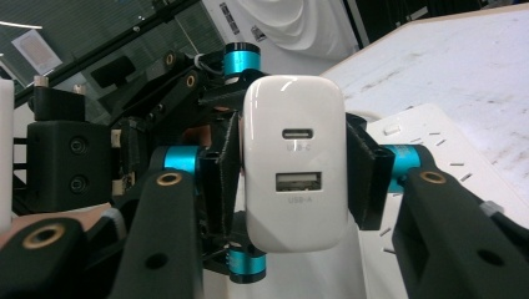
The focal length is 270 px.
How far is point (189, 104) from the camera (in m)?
0.13
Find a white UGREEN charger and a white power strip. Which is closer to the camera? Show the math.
White UGREEN charger: pixel (295, 148), depth ≈ 8.6 cm
White power strip: pixel (421, 126), depth ≈ 22.7 cm
Comparison: 8.6 < 22.7
Answer: white UGREEN charger
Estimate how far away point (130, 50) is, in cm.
191.7
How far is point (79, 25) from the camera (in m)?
1.74
